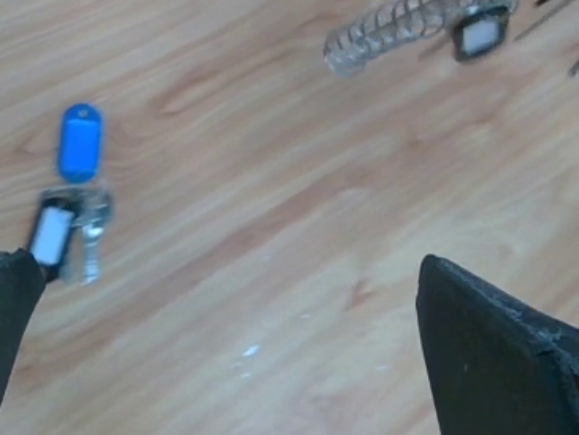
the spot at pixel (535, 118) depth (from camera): 49.8 centimetres.
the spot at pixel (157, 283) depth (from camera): 37.8 centimetres.
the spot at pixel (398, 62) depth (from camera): 47.2 centimetres.
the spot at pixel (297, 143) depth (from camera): 43.1 centimetres.
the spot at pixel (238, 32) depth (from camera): 43.8 centimetres.
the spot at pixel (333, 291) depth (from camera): 41.3 centimetres.
